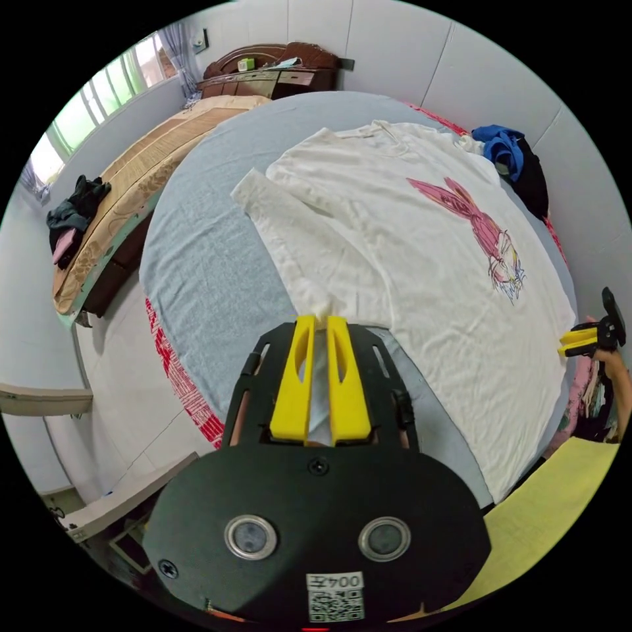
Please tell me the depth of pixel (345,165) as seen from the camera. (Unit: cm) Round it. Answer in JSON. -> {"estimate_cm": 28}
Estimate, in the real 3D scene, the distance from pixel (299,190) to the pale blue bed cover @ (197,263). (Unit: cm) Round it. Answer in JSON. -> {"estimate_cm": 19}
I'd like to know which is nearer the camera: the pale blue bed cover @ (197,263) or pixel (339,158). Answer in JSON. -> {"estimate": "pale blue bed cover @ (197,263)"}
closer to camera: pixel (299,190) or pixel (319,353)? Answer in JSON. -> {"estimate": "pixel (319,353)"}
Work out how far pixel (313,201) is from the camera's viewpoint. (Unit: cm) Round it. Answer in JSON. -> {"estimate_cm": 25}
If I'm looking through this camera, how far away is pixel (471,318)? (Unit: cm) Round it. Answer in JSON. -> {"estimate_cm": 24}
